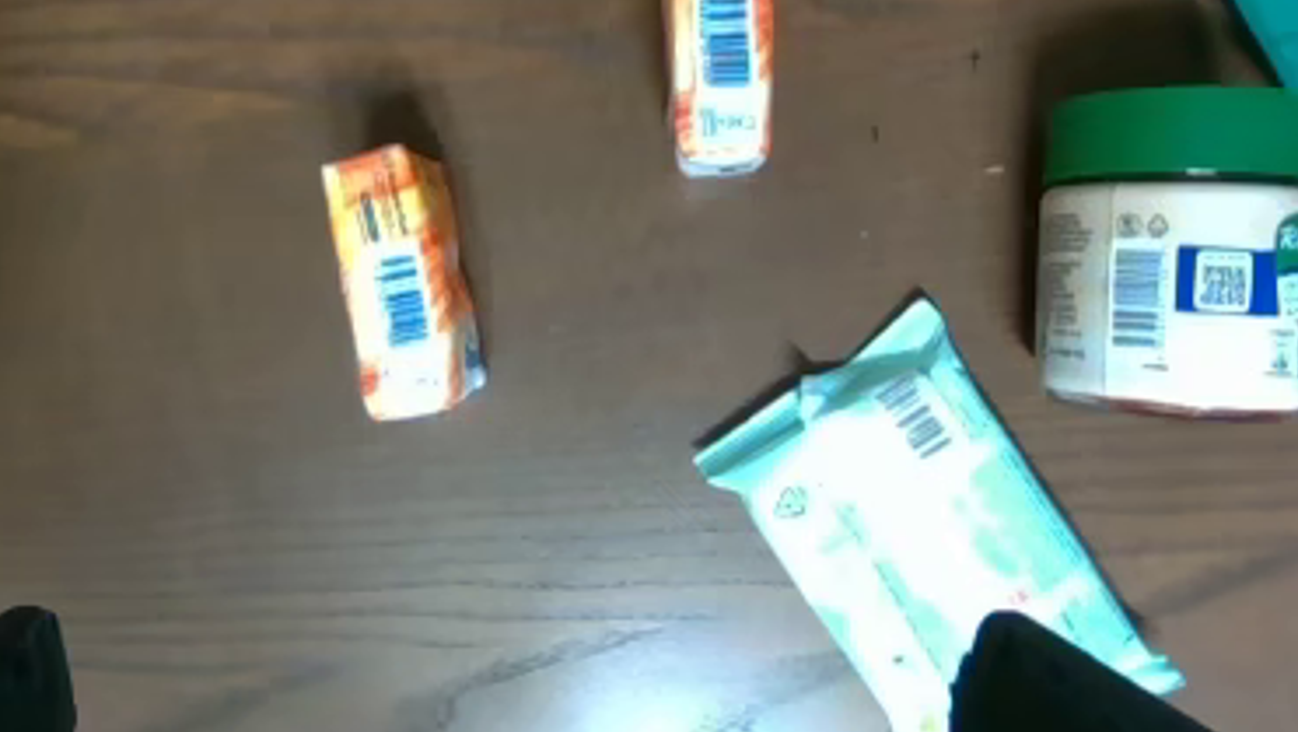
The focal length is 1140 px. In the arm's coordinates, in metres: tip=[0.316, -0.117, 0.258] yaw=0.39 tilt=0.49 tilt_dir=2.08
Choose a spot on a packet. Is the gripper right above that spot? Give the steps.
Packet: pixel (879, 474)
Going straight down, the gripper lands at: (551, 406)
Offset right in the image ≈ 0.097 m
Offset up in the image ≈ -0.016 m
Image right, in the arm's axes = (cos(yaw), sin(yaw)) = (cos(0.39), sin(0.39)) = (0.925, 0.380)
Image up, in the arm's axes = (-sin(yaw), cos(yaw)) = (-0.380, 0.925)
Move = offset right * image right + offset up * image up = 0.097 * (0.925, 0.380) + (-0.016) * (-0.380, 0.925) = (0.096, 0.022) m
Goal = tip + move = (0.316, -0.117) + (0.096, 0.022) = (0.412, -0.095) m
Length of the move = sqrt(0.096^2 + 0.022^2) = 0.098 m
Lined up (within 0.02 m)? 0.098 >= 0.02, so no
